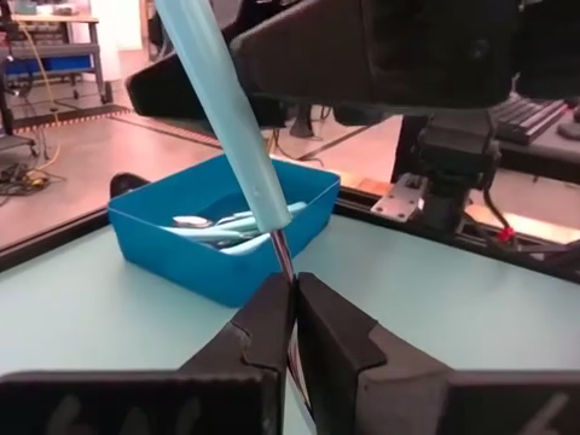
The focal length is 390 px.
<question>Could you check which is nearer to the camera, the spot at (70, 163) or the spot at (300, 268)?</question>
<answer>The spot at (300, 268).</answer>
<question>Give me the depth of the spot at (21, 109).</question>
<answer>326.1cm.</answer>
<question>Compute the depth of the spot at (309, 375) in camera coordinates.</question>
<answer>8.6cm.</answer>
